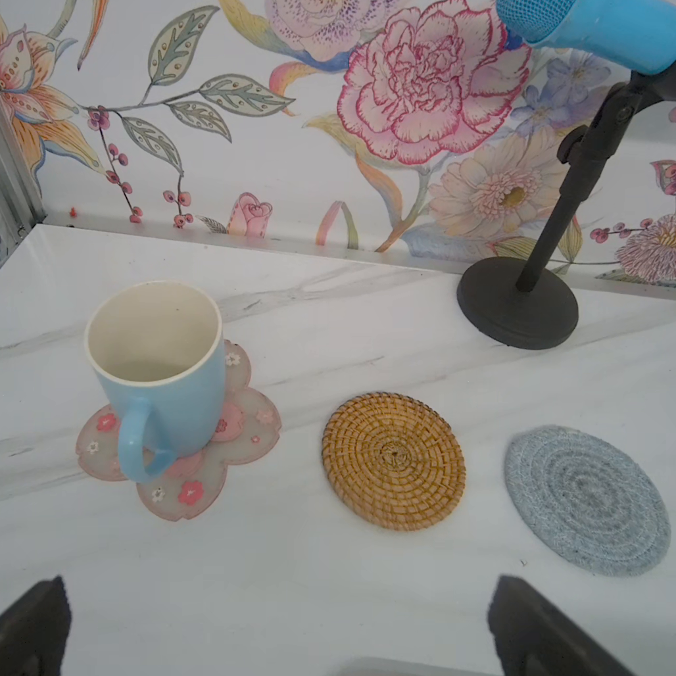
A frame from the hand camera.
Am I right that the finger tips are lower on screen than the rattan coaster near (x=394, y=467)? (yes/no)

Yes.

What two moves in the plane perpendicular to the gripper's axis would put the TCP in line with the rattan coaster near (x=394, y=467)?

The alignment correction needed for the rattan coaster near (x=394, y=467) in the gripper's own frame is 8.8 cm to the right and 13.1 cm down.

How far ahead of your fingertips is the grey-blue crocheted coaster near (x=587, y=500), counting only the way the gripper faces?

About 17.7 cm.

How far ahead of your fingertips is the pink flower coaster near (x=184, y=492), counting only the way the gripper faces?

About 18.3 cm.

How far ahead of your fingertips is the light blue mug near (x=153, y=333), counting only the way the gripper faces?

About 23.0 cm.

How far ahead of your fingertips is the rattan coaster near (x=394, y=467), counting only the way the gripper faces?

About 19.8 cm.

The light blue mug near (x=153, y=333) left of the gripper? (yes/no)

Yes

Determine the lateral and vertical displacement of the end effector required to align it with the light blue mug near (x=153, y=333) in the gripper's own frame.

To line the gripper up with the light blue mug near (x=153, y=333) in its own frame, it should move 8.7 cm to the left and 4.2 cm down.

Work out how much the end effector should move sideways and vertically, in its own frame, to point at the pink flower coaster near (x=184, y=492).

The alignment correction needed for the pink flower coaster near (x=184, y=492) in the gripper's own frame is 6.6 cm to the left and 13.8 cm down.

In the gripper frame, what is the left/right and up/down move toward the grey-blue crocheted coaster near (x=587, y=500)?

Go 22.4 cm to the right and 14.3 cm down.

